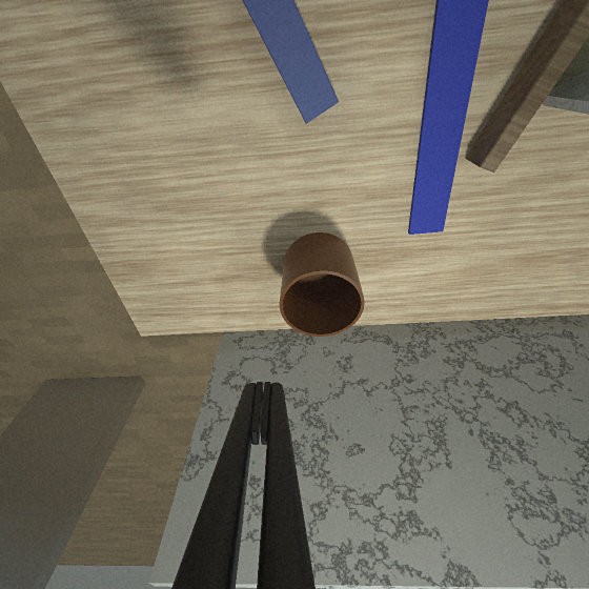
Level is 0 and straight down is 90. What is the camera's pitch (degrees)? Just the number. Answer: 53
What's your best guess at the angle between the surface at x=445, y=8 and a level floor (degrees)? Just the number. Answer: 0
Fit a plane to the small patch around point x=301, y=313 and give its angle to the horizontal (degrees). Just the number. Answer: 90
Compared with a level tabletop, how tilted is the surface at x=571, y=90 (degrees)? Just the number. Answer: 90
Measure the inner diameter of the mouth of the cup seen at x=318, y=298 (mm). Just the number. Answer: 63
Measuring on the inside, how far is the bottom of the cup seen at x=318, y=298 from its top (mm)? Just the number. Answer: 63
